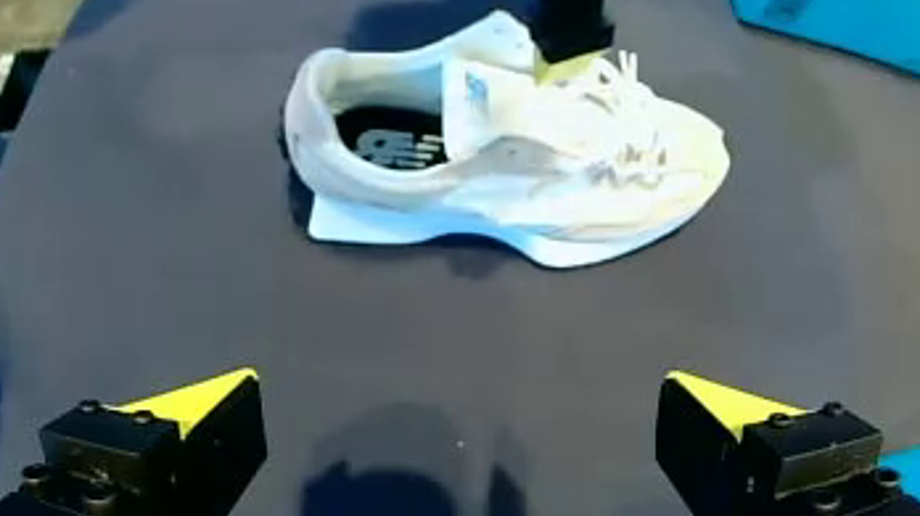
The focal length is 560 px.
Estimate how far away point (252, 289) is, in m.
0.33
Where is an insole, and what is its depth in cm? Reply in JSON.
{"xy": [400, 138], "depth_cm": 34.3}
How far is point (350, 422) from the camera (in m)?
0.30
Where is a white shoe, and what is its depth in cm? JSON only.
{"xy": [575, 136], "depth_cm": 29.1}
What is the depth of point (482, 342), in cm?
33.4
